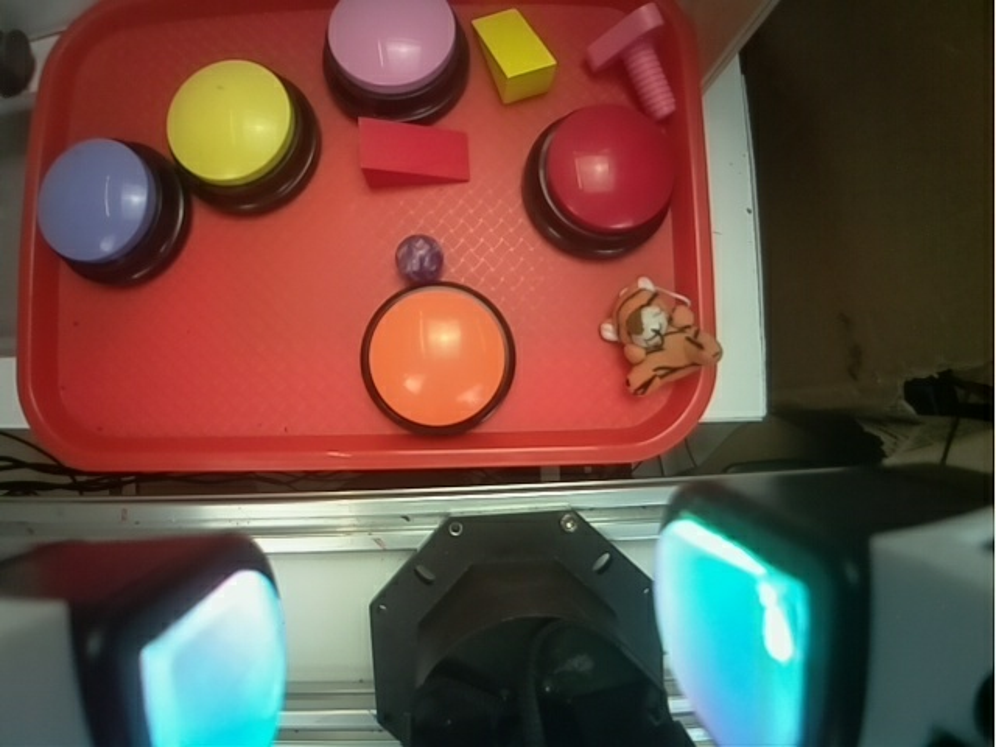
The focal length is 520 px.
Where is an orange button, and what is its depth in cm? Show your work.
Pixel: (438, 355)
Edge pixels: (361, 358), (514, 358)
Apparent size = 514 - 361 = 153 px
True size: about 8.0 cm
Depth = focal length * true size / apparent size = 520 * 8.0 / 153 = 27.2 cm
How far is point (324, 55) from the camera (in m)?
0.287
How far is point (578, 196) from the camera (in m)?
0.270
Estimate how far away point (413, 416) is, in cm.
26.5
